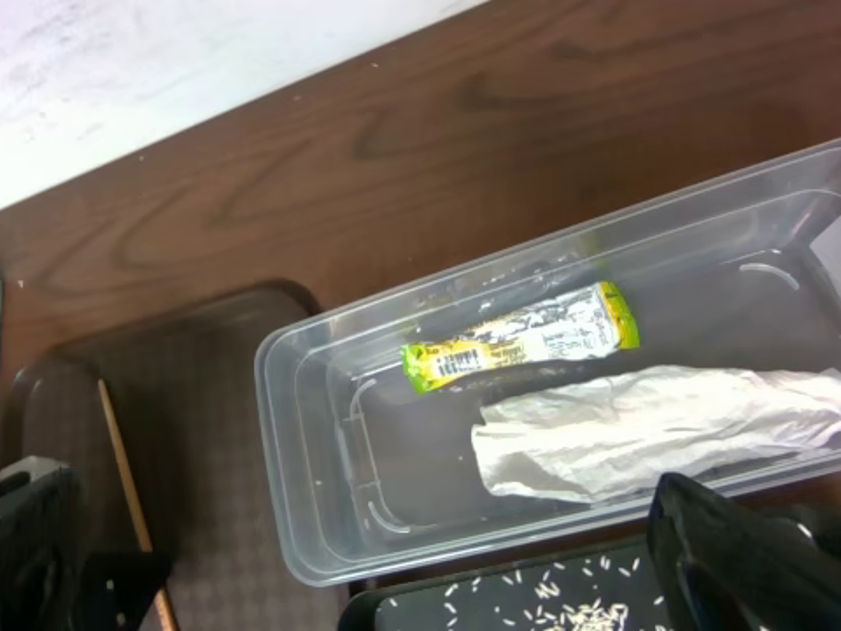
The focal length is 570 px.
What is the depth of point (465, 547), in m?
0.317
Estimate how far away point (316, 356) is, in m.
0.345
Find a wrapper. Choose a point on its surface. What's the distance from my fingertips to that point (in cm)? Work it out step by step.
Where the fingertips would meet: at (360, 521), depth ≈ 9.5 cm
Wrapper: at (522, 333), depth ≈ 33.4 cm
Ahead = object depth - fingertip depth = 33.4 - 9.5 = 23.9 cm
Right of the fingertips ≈ 9.5 cm
Down from the fingertips ≈ -2.2 cm
Distance = √(ahead² + right² + down²) = √(23.9² + 9.5² + (-2.2)²) = 25.8 cm
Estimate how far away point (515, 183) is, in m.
0.405
